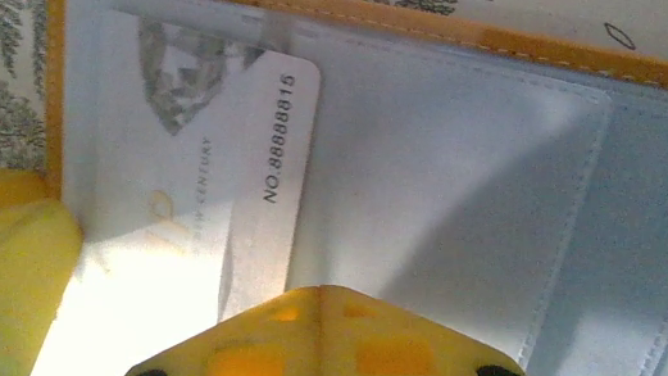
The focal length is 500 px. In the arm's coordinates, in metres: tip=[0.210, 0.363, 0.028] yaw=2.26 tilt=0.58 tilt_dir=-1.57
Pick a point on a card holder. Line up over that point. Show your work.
Card holder: pixel (466, 175)
Going straight down, the gripper lands at: (342, 292)
Offset right in the picture ≈ 0.024 m
Offset up in the picture ≈ 0.027 m
Picture right, in the arm's axes = (cos(yaw), sin(yaw)) = (cos(2.26), sin(2.26)) = (-0.636, 0.772)
Picture up, in the arm's axes = (-sin(yaw), cos(yaw)) = (-0.772, -0.636)
Move = offset right × picture right + offset up × picture up = 0.024 × (-0.636, 0.772) + 0.027 × (-0.772, -0.636) = (-0.036, 0.001) m
Target = tip + move = (0.210, 0.363) + (-0.036, 0.001) = (0.174, 0.364) m
Length of the move = √((-0.036)² + 0.001²) = 0.036 m
Lined up before moving (within 0.02 m)? 0.036 ≥ 0.02, so no
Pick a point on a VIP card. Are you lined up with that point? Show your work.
VIP card: pixel (208, 162)
Going straight down, the gripper lands at: (342, 292)
Offset right in the picture ≈ -0.030 m
Offset up in the picture ≈ 0.027 m
Picture right, in the arm's axes = (cos(yaw), sin(yaw)) = (cos(2.26), sin(2.26)) = (-0.636, 0.772)
Picture up, in the arm's axes = (-sin(yaw), cos(yaw)) = (-0.772, -0.636)
Move = offset right × picture right + offset up × picture up = -0.030 × (-0.636, 0.772) + 0.027 × (-0.772, -0.636) = (-0.002, -0.040) m
Target = tip + move = (0.210, 0.363) + (-0.002, -0.040) = (0.208, 0.323) m
Length of the move = √((-0.002)² + (-0.040)²) = 0.040 m
Lined up (within 0.02 m)? 0.040 ≥ 0.02, so no
